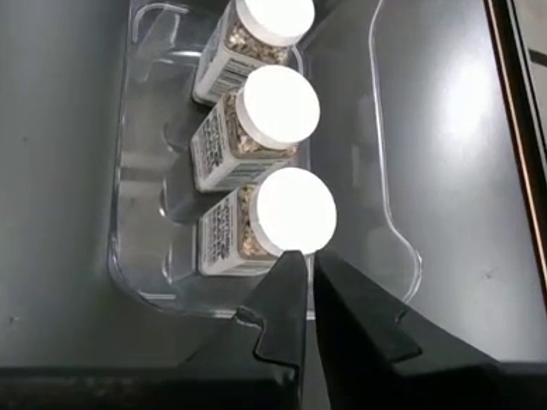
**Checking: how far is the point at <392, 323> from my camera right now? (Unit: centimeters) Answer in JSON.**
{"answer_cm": 7.0}

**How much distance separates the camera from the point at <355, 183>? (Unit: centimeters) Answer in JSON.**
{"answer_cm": 34.6}

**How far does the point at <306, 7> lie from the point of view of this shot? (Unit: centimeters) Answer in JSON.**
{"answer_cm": 27.1}

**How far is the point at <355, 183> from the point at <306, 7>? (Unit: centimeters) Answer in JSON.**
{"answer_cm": 13.3}

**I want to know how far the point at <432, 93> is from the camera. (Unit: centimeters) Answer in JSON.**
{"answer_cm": 46.9}

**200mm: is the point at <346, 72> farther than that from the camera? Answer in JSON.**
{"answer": true}

